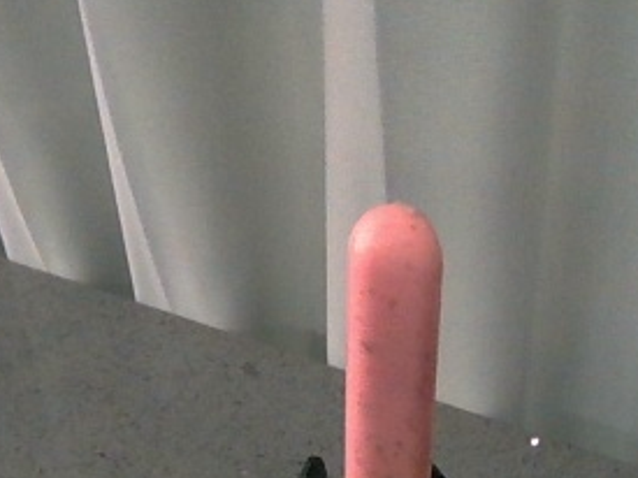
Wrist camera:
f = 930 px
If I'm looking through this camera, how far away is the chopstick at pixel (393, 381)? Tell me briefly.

7.7cm from the camera.

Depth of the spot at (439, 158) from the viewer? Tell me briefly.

Somewhere near 44.7cm.

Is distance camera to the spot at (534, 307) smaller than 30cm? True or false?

False.

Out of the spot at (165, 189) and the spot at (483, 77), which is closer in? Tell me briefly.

The spot at (483, 77) is nearer the lens.

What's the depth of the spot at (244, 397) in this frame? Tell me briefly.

I'd say 55.0cm.

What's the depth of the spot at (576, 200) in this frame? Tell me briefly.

Somewhere near 49.5cm.

